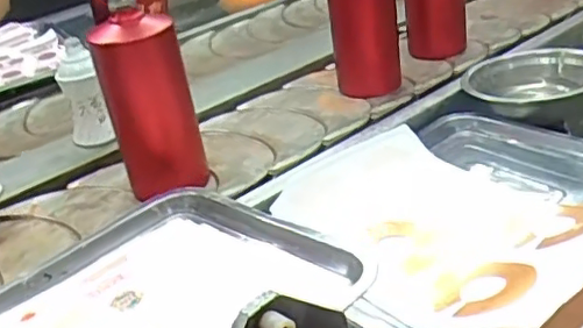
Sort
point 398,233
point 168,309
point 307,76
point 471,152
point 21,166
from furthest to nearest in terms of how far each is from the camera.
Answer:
point 307,76, point 21,166, point 471,152, point 398,233, point 168,309

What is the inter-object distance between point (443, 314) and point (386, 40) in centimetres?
41.8

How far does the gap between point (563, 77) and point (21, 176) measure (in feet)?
2.153

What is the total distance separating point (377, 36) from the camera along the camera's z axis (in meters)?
0.846

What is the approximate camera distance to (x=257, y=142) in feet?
2.621

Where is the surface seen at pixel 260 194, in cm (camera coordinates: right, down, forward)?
(-3.0, 3.0, 66.7)

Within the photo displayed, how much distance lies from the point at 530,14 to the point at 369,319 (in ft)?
2.342

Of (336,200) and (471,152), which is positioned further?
(471,152)

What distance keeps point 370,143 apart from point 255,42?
509mm

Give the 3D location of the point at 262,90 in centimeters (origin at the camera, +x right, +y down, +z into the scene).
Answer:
(-3.9, -9.9, 92.0)

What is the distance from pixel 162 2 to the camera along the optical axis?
113.3 centimetres

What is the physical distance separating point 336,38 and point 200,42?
0.305 m

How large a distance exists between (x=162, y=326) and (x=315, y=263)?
12.1 cm

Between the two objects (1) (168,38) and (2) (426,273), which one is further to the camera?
(1) (168,38)

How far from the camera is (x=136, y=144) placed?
27.89 inches

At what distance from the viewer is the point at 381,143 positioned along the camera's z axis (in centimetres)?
72.7

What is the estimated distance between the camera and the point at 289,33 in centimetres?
119.9

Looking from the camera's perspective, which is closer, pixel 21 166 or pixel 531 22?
pixel 21 166

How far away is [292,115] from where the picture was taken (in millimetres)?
858

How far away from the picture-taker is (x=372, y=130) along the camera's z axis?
745 millimetres

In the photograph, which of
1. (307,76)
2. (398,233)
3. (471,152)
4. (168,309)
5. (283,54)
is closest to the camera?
(168,309)

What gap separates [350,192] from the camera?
64.9 centimetres

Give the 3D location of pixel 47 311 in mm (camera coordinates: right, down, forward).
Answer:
(-186, 112, 537)
